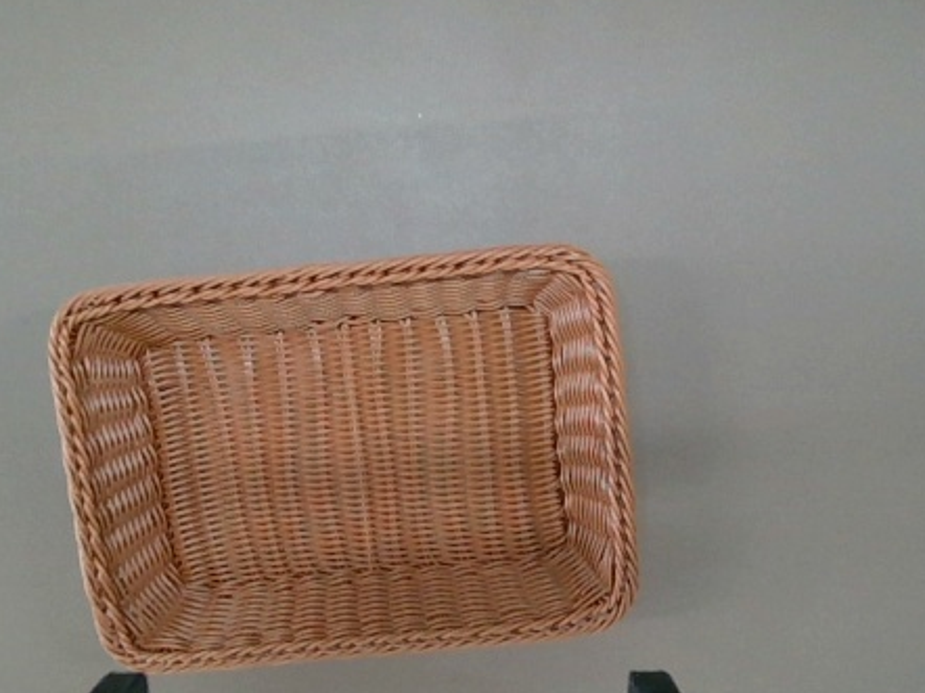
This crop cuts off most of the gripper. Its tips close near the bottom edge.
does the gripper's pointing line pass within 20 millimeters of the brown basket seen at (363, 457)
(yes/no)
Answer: No
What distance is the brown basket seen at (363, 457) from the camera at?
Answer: Roughly 553 millimeters
